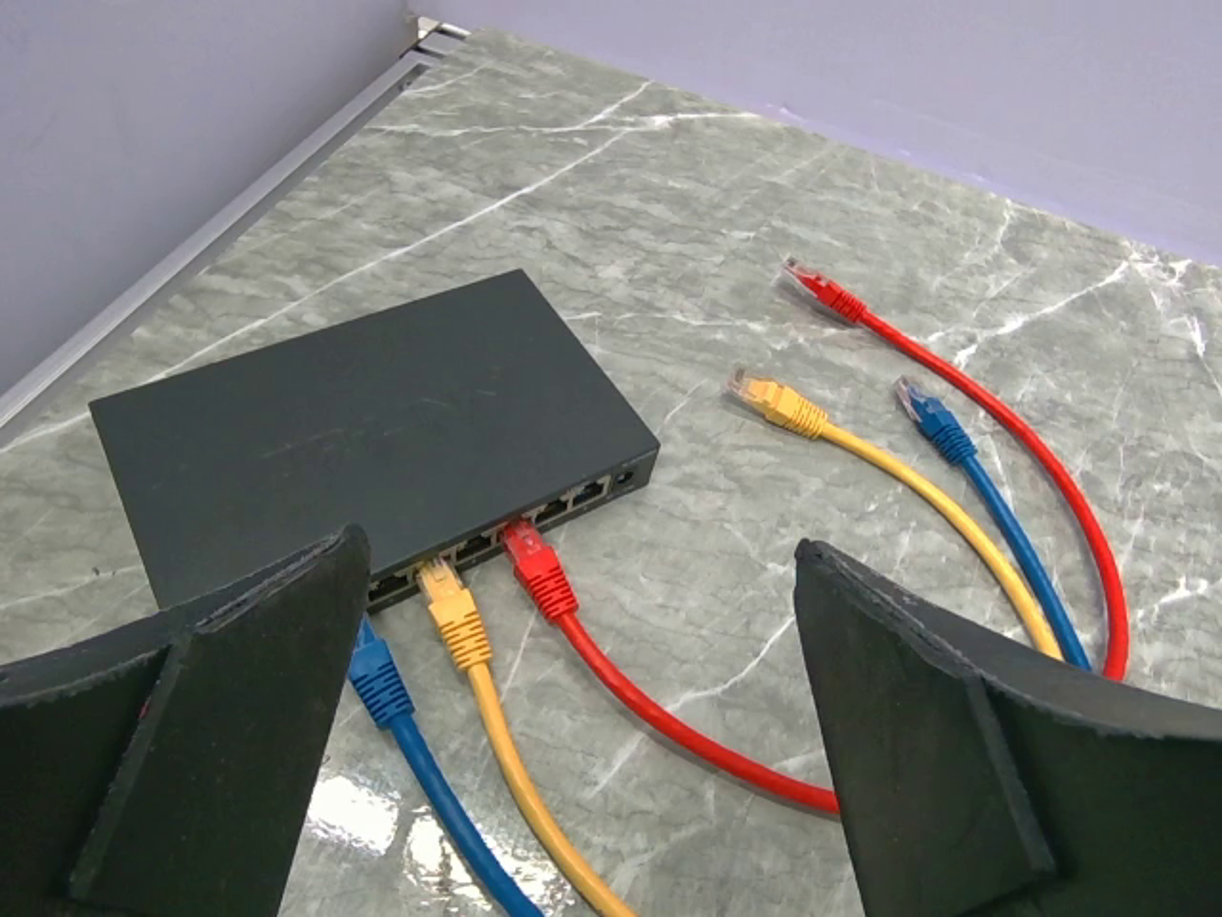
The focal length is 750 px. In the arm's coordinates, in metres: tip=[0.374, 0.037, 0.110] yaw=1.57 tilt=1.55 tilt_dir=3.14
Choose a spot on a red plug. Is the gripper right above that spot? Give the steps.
Red plug: pixel (537, 564)
Going straight down, the gripper lands at: (537, 719)
Offset right in the picture: about -0.004 m
Offset up in the picture: about 0.042 m
Picture right, in the arm's axes = (cos(yaw), sin(yaw)) = (cos(1.57), sin(1.57)) = (0.001, 1.000)
Picture up, in the arm's axes = (-sin(yaw), cos(yaw)) = (-1.000, 0.001)
Move = offset right * picture right + offset up * picture up = -0.004 * (0.001, 1.000) + 0.042 * (-1.000, 0.001) = (-0.042, -0.004) m
Goal = tip + move = (0.374, 0.037) + (-0.042, -0.004) = (0.332, 0.033) m
Distance to move = sqrt((-0.042)^2 + (-0.004)^2) = 0.042 m
Lined up (within 0.02 m)? 0.042 >= 0.02, so no
